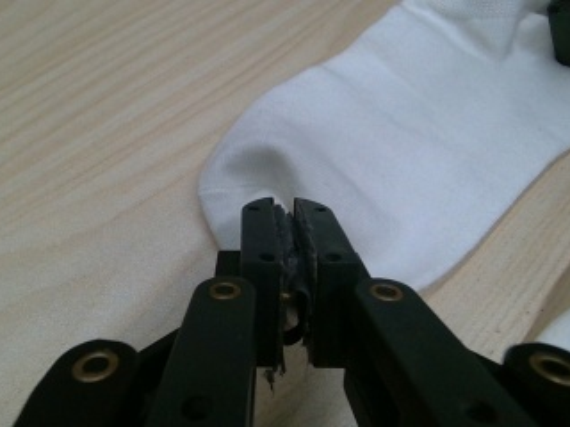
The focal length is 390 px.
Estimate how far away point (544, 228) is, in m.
0.122
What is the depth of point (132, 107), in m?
0.139
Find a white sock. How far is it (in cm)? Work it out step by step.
Pixel: (410, 134)
Opposite edges: (337, 56), (489, 226)
Size in the image = √((489 - 337)² + (226 - 56)²) = 228 px
Actual size ≈ 8.3 cm
Distance = focal length · actual size / size in the image = 390 · 8.3 / 228 = 14.2 cm
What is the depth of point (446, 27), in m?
0.165
